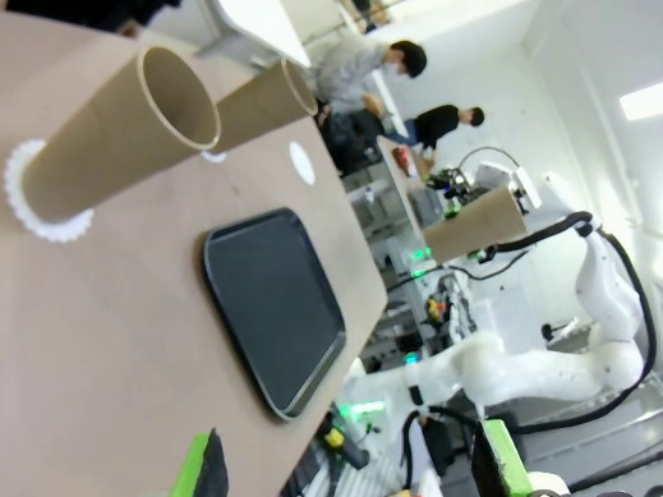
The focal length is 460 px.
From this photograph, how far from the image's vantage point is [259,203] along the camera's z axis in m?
0.730

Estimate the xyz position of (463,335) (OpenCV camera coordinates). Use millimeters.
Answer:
(774, 501, 2629)

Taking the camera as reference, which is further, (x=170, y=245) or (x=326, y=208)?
(x=326, y=208)

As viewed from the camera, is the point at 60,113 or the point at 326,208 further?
the point at 326,208

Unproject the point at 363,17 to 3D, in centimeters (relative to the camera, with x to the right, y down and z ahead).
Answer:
(32.4, -226.3, 417.8)

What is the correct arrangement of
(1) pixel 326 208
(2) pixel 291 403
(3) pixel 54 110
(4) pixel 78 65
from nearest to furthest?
(3) pixel 54 110
(4) pixel 78 65
(2) pixel 291 403
(1) pixel 326 208

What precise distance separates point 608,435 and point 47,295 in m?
4.375

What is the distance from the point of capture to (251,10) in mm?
1115

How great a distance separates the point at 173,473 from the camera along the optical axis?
36.4cm

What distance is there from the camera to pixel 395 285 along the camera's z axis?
259.1 cm

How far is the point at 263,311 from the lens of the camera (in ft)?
2.022

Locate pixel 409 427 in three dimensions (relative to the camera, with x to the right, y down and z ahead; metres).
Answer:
(0.197, 0.442, 1.092)

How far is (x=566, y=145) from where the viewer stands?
464.8cm

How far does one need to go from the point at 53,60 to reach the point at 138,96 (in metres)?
0.239

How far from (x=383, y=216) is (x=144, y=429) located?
9.926ft

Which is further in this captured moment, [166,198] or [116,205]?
[166,198]

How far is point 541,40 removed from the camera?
167.52 inches

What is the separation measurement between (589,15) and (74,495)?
4.148m

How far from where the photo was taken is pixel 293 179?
0.901 m

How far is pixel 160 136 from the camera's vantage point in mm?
280

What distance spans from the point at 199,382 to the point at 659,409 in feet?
14.352

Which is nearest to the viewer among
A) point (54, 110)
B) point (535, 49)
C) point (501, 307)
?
point (54, 110)

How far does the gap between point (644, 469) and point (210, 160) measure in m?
3.950
